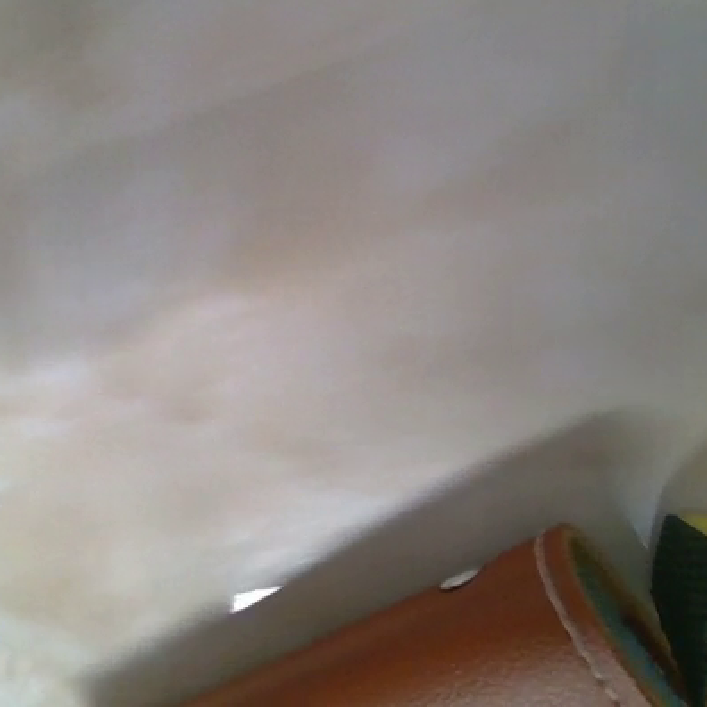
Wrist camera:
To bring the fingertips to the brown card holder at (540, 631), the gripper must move 28mm right, 4mm down and 9mm back.
